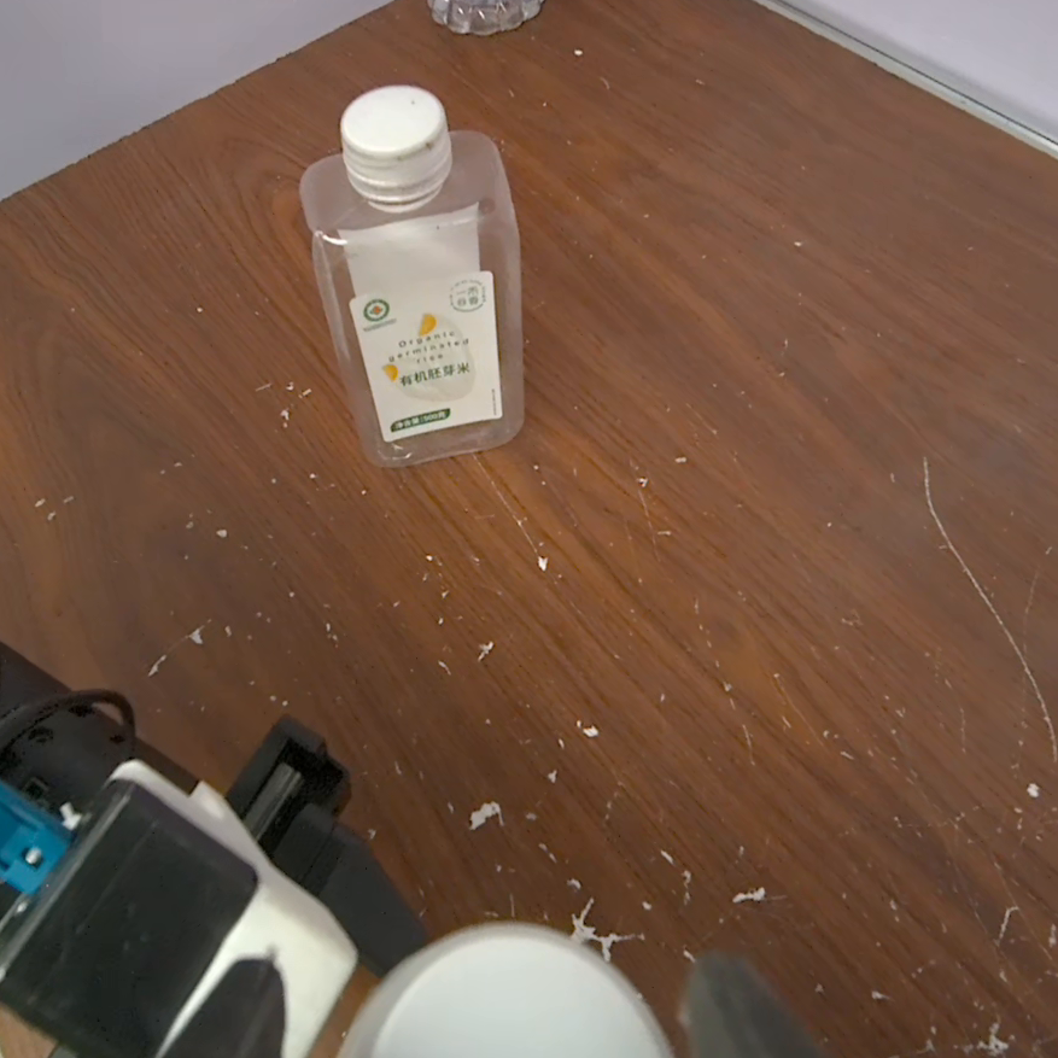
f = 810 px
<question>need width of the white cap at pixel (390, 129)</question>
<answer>3.9 cm</answer>
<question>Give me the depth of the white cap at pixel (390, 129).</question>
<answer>29.7 cm</answer>
